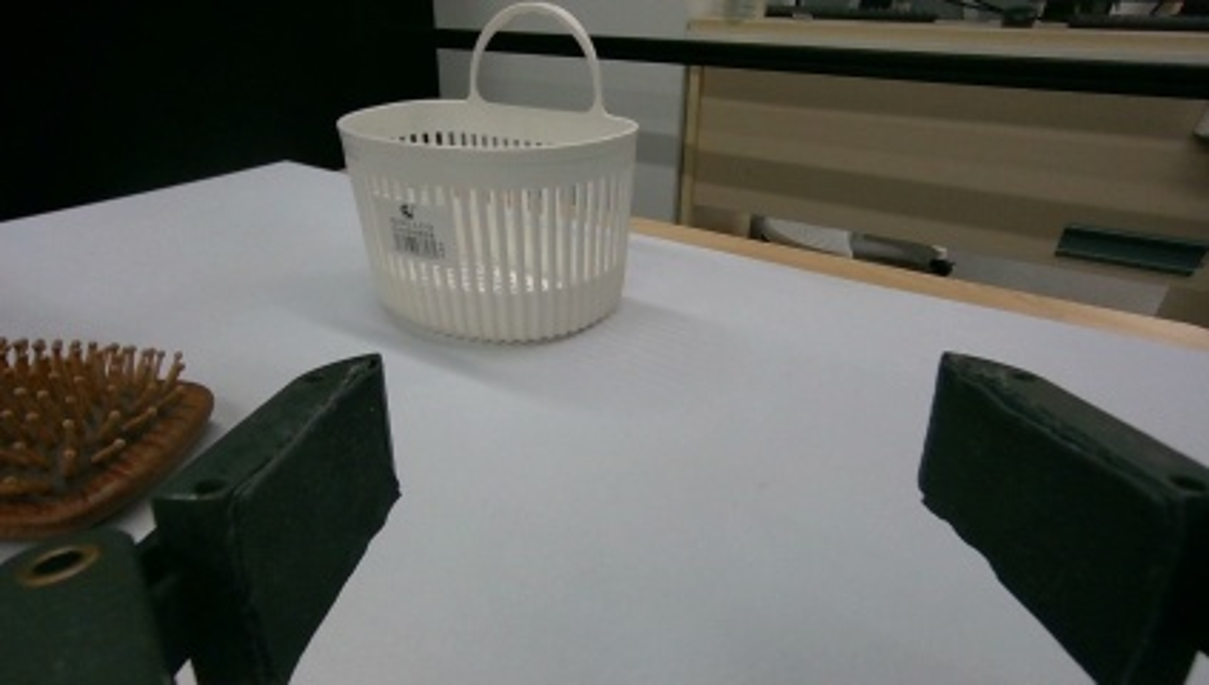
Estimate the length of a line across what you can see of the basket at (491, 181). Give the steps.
Actual size ≈ 14.1 cm
Edges: (360, 211), (635, 147)
Apparent size = √((635 − 360)² + (211 − 147)²) = 282 px
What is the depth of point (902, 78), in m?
0.956
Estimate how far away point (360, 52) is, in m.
1.466
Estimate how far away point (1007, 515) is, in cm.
8.0
